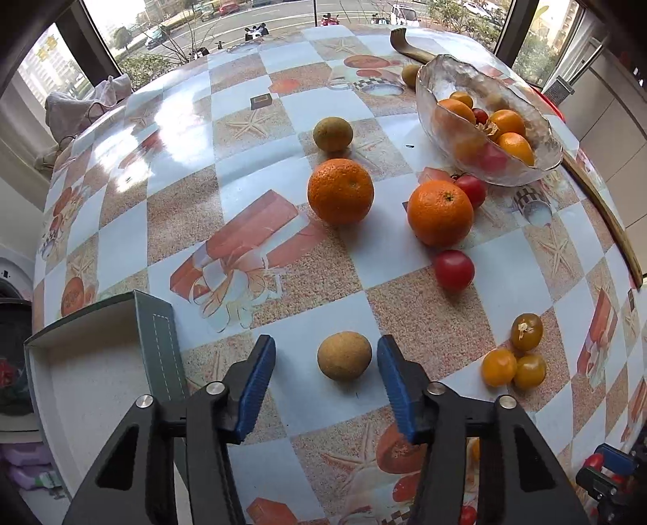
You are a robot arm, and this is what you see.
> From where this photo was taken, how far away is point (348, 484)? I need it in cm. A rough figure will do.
Depth: 10 cm.
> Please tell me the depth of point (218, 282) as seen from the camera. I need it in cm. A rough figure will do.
14 cm from the camera.
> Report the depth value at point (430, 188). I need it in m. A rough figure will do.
It's about 0.12 m away.
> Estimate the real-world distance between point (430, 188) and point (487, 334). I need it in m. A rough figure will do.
That's roughly 0.09 m.
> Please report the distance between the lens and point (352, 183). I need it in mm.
The depth is 120 mm.
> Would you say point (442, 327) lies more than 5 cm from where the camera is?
yes
